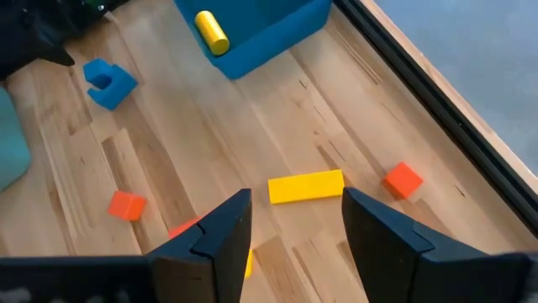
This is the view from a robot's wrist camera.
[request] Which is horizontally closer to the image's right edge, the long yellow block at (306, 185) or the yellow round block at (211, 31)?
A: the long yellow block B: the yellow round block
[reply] A
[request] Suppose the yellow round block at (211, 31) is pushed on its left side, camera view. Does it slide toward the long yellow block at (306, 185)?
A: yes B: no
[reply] A
